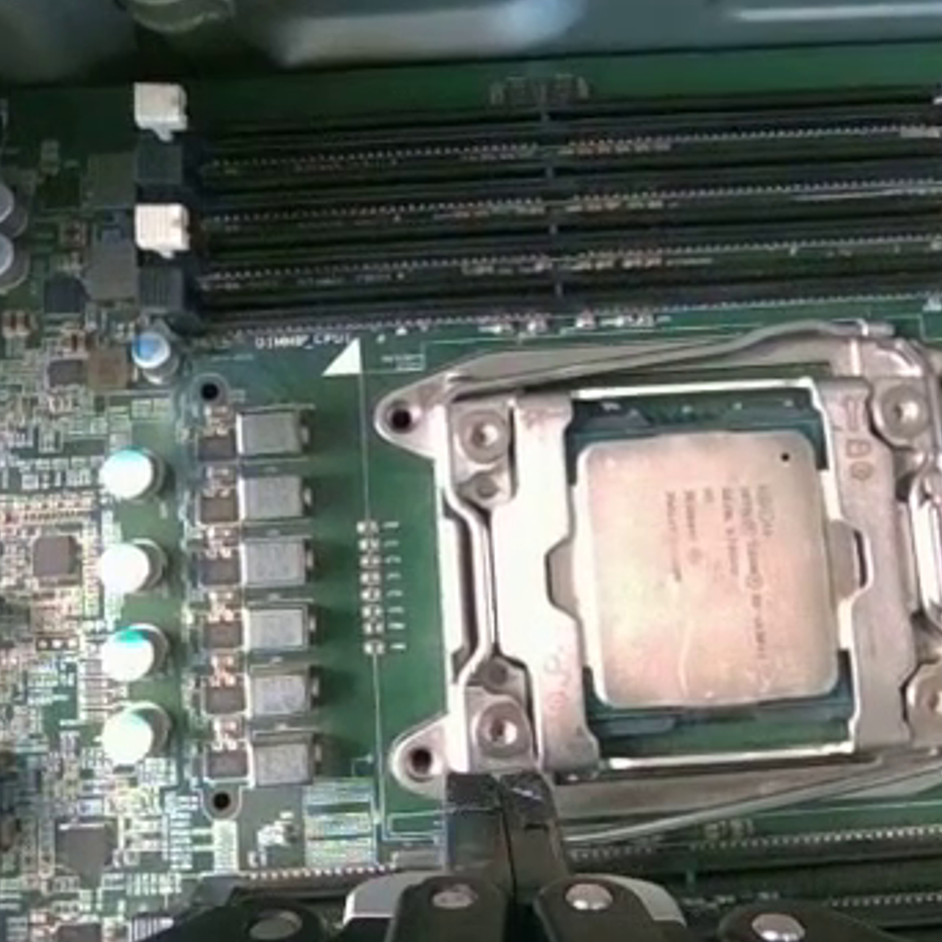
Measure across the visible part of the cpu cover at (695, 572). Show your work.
Physical span ≈ 7.6 cm
Opposite edges: (675, 344), (717, 817)
Span in the image = √((717 - 675)² + (817 - 344)²) = 475 px
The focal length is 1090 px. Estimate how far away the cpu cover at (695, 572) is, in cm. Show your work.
Distance = focal length · physical span / span in the image = 1090 · 7.6 / 475 = 17.4 cm
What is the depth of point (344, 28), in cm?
18.9
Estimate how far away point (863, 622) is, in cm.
17.1
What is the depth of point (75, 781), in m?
0.17
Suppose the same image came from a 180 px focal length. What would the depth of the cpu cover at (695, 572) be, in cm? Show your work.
Distance = focal length · physical span / span in the image = 180 · 7.6 / 475 = 2.9 cm
